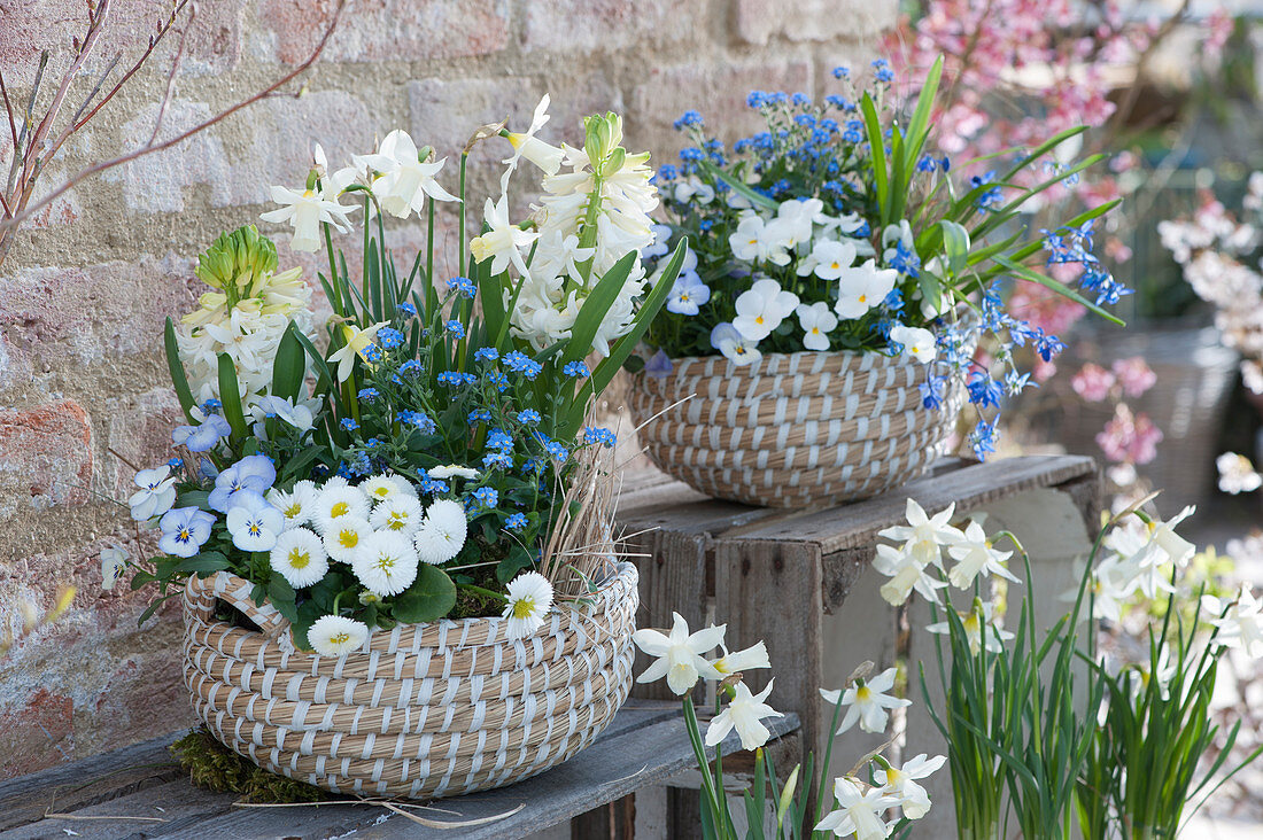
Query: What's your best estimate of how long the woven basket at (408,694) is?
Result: 29.0 cm.
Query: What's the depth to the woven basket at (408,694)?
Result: 119.9 cm.
